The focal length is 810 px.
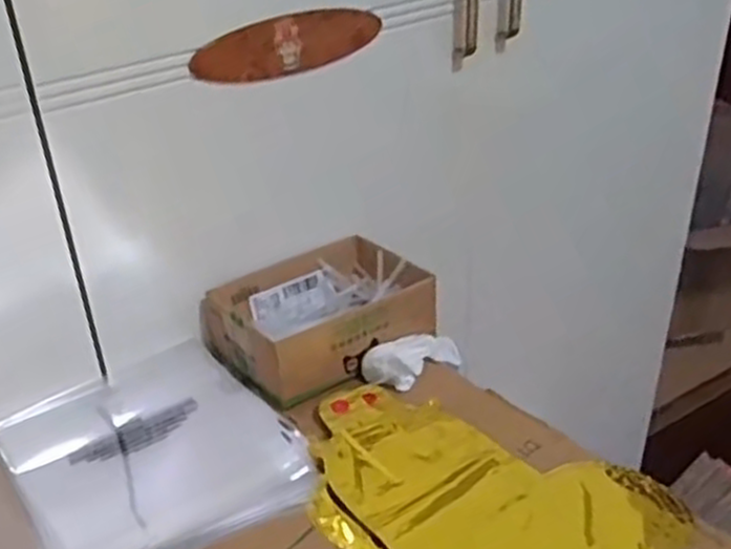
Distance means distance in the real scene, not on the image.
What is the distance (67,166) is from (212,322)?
0.198 metres

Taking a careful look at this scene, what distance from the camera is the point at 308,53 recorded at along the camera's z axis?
0.733m

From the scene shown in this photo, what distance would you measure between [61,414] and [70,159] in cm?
23.3

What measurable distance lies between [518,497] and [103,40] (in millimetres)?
474

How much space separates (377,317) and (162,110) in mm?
260

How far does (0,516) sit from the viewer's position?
690 millimetres

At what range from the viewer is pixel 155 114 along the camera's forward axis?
2.251 feet

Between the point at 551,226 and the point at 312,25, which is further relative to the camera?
the point at 551,226

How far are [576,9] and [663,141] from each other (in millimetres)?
238

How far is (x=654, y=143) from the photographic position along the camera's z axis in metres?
1.274

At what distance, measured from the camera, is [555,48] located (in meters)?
1.264

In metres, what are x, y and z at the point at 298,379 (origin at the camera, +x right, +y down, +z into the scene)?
(-0.061, 0.092, 0.702)

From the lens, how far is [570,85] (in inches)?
50.65

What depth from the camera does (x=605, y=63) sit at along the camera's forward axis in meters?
1.245

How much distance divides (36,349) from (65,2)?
288 millimetres

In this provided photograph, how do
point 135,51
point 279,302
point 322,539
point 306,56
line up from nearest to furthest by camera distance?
point 322,539 → point 135,51 → point 306,56 → point 279,302

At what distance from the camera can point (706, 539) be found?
0.574 m

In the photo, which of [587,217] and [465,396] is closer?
[465,396]

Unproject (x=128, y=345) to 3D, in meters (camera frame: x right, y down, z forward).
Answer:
(-0.223, 0.067, 0.740)

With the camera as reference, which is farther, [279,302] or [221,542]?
[279,302]

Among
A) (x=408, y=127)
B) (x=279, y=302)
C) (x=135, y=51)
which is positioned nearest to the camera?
(x=135, y=51)

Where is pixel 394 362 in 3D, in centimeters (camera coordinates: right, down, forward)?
(2.4, 7.9, 71.8)

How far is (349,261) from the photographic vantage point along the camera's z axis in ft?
2.747
